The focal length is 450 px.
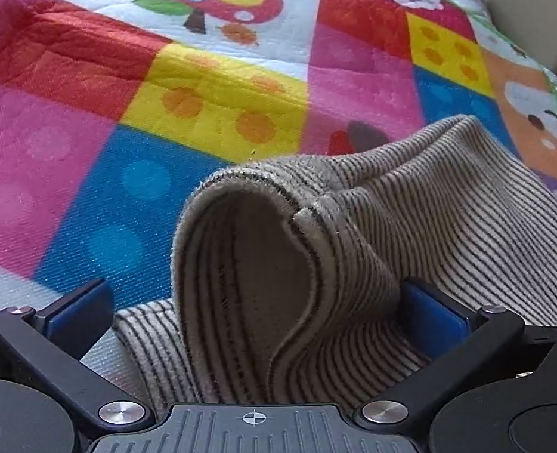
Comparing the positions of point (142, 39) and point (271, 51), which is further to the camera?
point (271, 51)

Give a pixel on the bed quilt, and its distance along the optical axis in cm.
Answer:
(43, 151), 19.1 cm

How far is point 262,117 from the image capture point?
0.25 metres

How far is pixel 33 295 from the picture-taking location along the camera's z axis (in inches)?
5.95

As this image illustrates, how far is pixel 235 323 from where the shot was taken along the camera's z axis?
4.95 inches

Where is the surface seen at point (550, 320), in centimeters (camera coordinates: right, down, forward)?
(10.5, 3.9, 14.7)

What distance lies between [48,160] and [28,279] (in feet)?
0.21

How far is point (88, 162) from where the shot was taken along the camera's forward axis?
0.20 metres

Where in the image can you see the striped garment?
[371,235]

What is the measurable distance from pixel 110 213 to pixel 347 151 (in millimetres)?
138

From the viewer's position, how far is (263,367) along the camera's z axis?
0.422ft

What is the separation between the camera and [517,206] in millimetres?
174

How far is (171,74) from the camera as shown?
0.807ft

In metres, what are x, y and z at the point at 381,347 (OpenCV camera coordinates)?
(0.031, 0.037, 0.131)

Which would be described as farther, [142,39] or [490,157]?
[142,39]

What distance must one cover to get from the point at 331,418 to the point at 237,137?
0.626 ft

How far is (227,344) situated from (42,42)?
0.22 m

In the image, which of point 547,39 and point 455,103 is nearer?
point 455,103

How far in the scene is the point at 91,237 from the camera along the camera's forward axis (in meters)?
0.18
